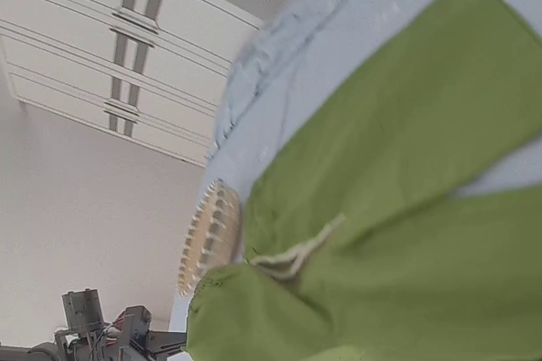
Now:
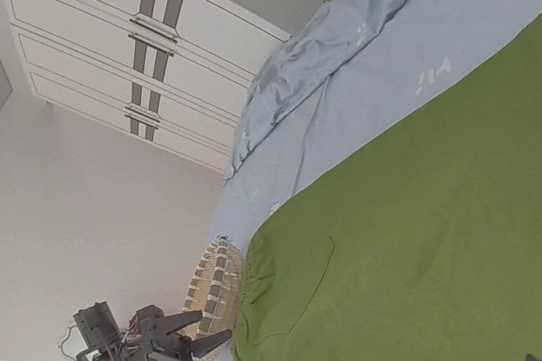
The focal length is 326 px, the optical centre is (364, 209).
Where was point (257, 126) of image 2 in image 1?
[240, 99]
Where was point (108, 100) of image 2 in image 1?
[87, 96]
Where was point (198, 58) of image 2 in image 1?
[178, 48]
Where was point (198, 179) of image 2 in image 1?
[176, 173]
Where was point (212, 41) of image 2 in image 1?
[190, 31]
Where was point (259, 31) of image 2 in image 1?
[236, 20]
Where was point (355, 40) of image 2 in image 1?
[325, 10]
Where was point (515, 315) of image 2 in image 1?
[440, 119]
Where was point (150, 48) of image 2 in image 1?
[131, 41]
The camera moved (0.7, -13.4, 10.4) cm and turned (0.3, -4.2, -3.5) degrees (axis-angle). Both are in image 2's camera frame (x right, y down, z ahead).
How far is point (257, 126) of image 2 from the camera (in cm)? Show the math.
Same point in image 1: (240, 99)
Lens distortion: too large to triangulate
Estimated depth ≈ 94.5 cm
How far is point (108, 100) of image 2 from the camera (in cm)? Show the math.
Same point in image 1: (87, 96)
Lens distortion: too large to triangulate
Estimated depth ≈ 171.7 cm
